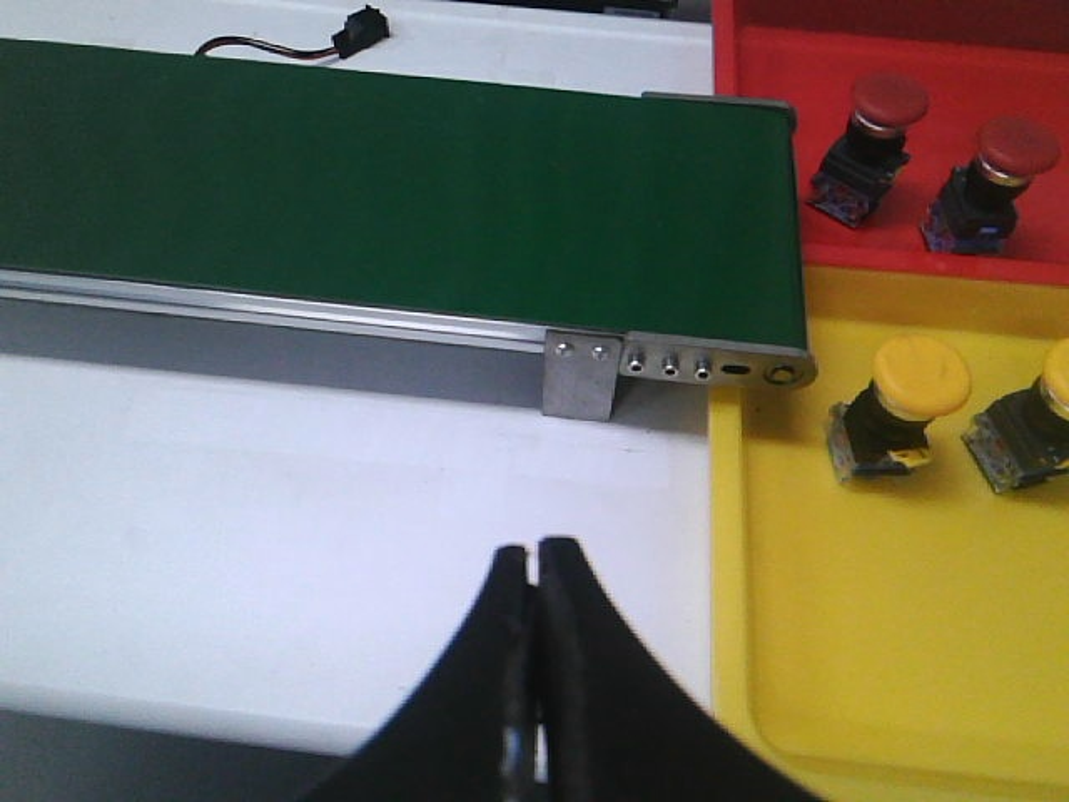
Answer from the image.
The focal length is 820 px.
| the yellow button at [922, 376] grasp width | 0.036 m |
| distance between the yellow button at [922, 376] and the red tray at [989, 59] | 0.344 m |
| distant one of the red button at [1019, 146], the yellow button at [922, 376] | the red button |
